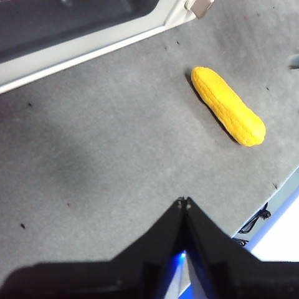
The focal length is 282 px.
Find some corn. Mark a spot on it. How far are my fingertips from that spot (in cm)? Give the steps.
Where the fingertips would meet: pixel (186, 217), depth ≈ 12.3 cm
Corn: pixel (227, 105), depth ≈ 37.5 cm
Forward = object depth − fingertip depth = 37.5 − 12.3 = 25.2 cm
Right of the fingertips ≈ 5.7 cm
Down from the fingertips ≈ -8.9 cm
Distance = √(forward² + right² + down²) = √(25.2² + 5.7² + (-8.9)²) = 27.3 cm
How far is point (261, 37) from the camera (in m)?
0.491
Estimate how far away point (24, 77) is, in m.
0.262
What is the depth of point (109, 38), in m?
0.300
